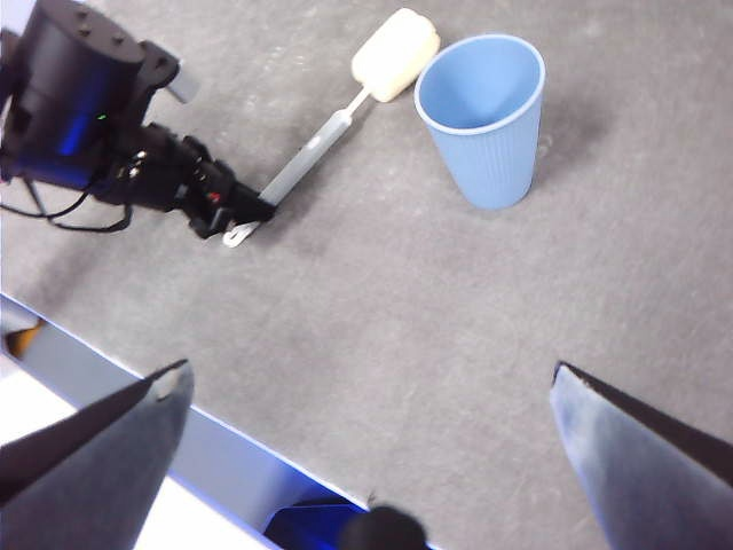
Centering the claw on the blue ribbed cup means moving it 76mm right and 60mm up.
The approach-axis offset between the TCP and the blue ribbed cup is 281mm.
